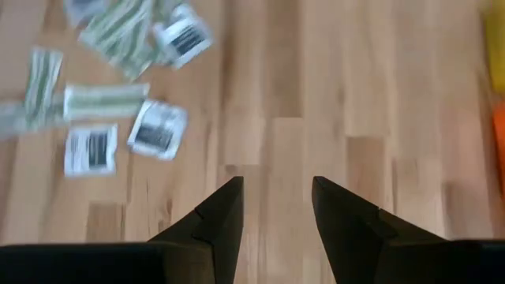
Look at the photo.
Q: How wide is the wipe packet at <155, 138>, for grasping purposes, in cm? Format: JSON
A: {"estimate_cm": 5.3}
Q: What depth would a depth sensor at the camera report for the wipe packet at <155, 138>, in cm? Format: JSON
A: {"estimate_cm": 26.7}
